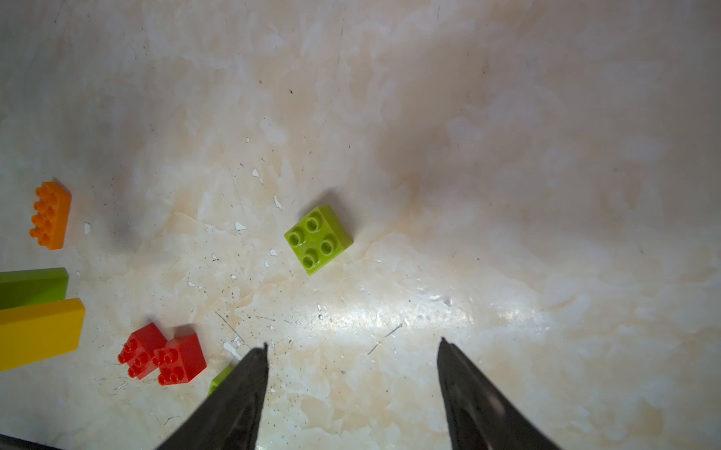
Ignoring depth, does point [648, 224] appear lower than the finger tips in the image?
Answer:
No.
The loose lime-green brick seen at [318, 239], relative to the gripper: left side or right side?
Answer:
Left, no doubt.
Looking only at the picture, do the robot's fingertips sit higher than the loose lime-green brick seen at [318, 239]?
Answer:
No.
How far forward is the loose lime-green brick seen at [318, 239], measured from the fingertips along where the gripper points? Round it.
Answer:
Approx. 3 in.
